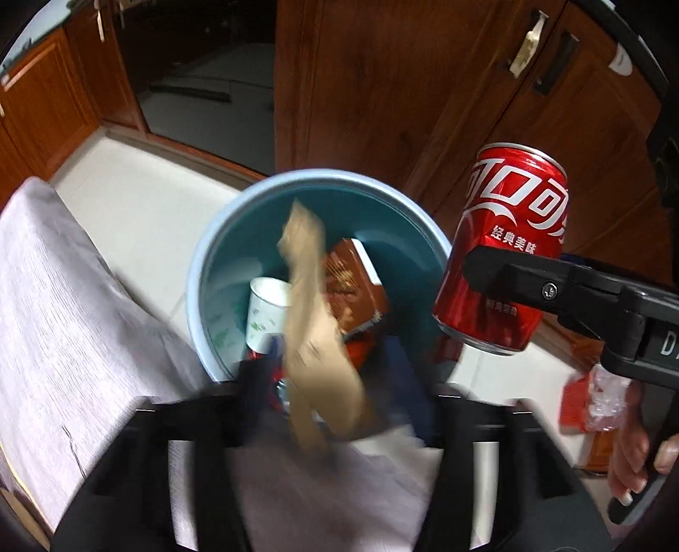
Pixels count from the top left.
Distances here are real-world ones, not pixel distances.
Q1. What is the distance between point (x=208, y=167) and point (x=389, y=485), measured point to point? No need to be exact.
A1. around 90 cm

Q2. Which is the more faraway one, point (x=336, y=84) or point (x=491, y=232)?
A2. point (x=336, y=84)

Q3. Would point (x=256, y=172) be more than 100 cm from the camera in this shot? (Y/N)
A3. N

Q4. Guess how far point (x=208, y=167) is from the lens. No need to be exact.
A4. around 74 cm

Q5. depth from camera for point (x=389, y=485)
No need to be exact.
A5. around 16 cm

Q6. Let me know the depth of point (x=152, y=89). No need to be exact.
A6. around 46 cm

